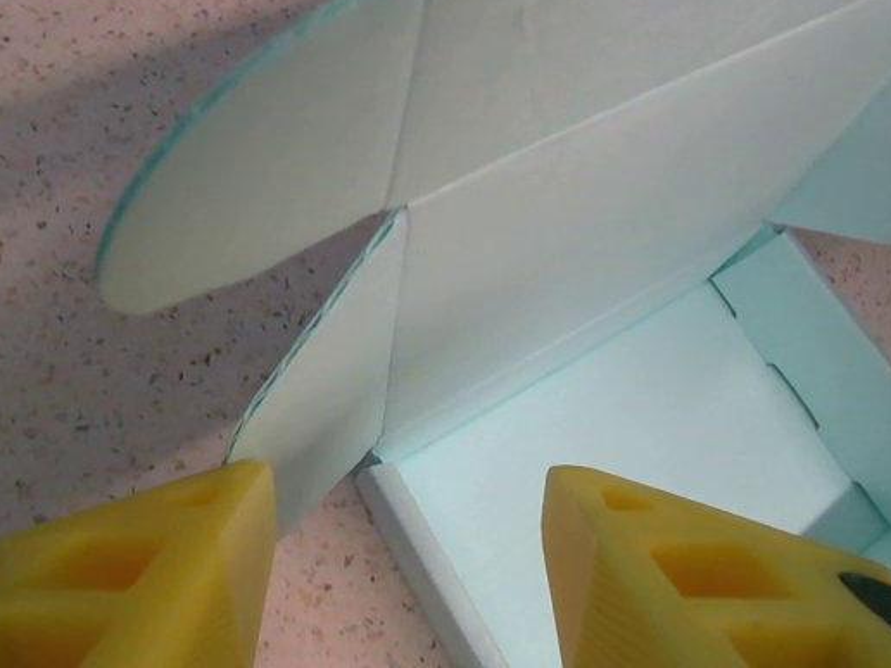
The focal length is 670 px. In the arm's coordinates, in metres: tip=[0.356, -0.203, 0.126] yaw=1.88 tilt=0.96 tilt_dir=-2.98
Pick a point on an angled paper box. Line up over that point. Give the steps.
Angled paper box: pixel (586, 106)
Going straight down, the gripper lands at: (330, 549)
Error right in the image ~ 0.017 m
Error up in the image ~ 0.045 m
Image right, in the arm's axes = (cos(yaw), sin(yaw)) = (cos(1.88), sin(1.88)) = (-0.304, 0.953)
Image up, in the arm's axes = (-sin(yaw), cos(yaw)) = (-0.953, -0.304)
Move = error right * image right + error up * image up = 0.017 * (-0.304, 0.953) + 0.045 * (-0.953, -0.304) = (-0.048, 0.003) m
Goal = tip + move = (0.356, -0.203) + (-0.048, 0.003) = (0.308, -0.200) m
Length of the move = sqrt((-0.048)**2 + 0.003**2) = 0.048 m
Lined up before moving (within 0.02 m)? 0.048 >= 0.02, so no
